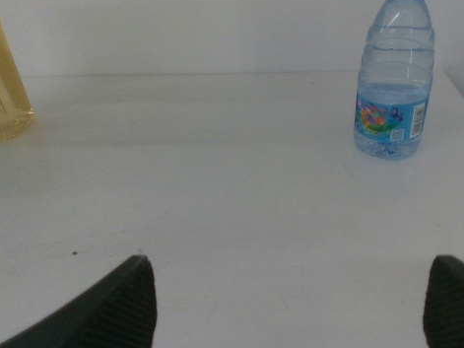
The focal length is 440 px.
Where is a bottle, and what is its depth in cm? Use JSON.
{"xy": [397, 60], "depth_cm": 38.4}
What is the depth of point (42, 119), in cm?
52.0
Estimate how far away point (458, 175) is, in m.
0.413
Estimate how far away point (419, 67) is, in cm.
38.7
